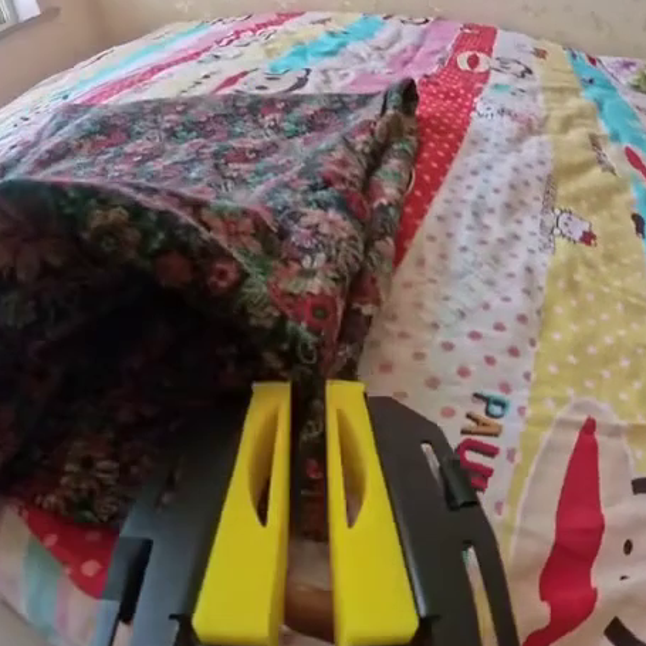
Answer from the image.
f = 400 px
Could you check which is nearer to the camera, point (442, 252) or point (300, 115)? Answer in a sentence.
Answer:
Out of point (442, 252) and point (300, 115), closest to the camera is point (442, 252).
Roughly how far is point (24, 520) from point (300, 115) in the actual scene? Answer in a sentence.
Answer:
From point (24, 520) to point (300, 115) it is 53.1 cm.
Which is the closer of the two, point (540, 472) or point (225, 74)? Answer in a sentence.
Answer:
Looking at point (540, 472) and point (225, 74), what sits nearer the lens is point (540, 472).
